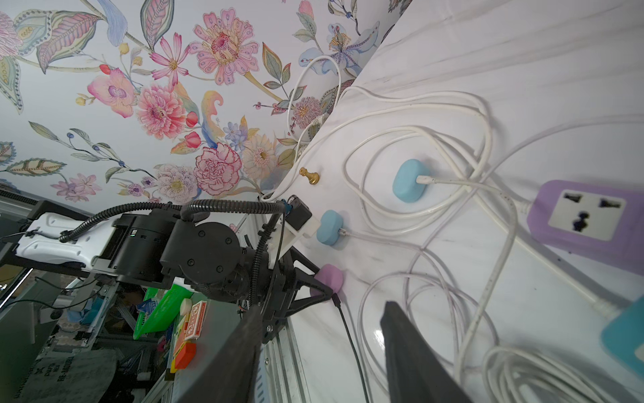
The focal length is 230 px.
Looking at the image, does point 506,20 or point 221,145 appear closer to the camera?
point 506,20

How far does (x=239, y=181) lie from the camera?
724 mm

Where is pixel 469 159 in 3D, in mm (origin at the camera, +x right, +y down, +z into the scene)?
(198, -40, 286)

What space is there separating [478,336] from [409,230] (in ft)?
0.415

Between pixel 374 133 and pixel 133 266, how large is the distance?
421 mm

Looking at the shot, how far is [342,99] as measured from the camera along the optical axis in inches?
23.97

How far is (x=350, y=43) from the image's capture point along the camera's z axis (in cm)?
63.0

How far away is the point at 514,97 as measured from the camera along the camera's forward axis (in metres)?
0.285

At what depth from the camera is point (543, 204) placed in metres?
0.201

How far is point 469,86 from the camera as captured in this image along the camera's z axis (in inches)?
13.40

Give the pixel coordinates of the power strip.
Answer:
(589, 223)

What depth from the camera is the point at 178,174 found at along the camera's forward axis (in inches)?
25.51

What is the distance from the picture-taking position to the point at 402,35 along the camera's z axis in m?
0.523

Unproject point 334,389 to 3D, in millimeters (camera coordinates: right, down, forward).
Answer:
(27, 245, 301)

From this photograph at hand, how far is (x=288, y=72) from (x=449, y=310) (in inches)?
23.80

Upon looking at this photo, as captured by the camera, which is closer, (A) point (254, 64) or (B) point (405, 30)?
(B) point (405, 30)

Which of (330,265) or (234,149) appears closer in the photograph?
(330,265)

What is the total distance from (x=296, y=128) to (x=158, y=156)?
0.387 metres
